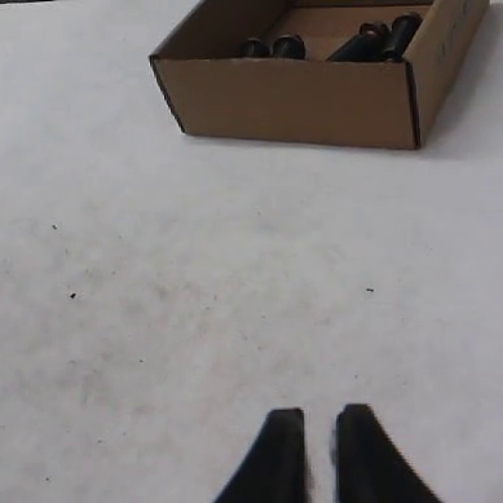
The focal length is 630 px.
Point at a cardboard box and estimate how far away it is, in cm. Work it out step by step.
Location: (285, 101)
Opposite edges: (154, 75), (455, 75)
Apparent size = 455 - 154 = 301 px
True size ~ 16.6 cm
Depth = focal length * true size / apparent size = 630 * 16.6 / 301 = 34.7 cm
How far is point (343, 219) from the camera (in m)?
0.305
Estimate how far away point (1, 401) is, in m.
0.272
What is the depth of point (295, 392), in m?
0.243
